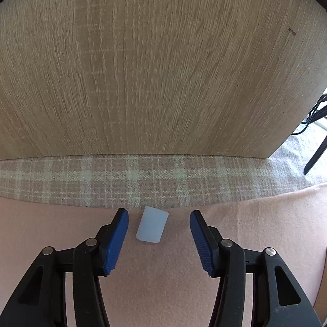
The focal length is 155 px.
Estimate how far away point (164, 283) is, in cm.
11.1
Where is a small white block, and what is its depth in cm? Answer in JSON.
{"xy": [152, 228], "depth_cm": 12.6}
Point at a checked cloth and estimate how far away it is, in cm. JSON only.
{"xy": [82, 178], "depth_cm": 13.3}
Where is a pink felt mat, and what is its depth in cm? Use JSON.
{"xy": [32, 226], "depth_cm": 10.9}
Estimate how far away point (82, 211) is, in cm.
12.3
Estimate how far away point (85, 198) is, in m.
0.128
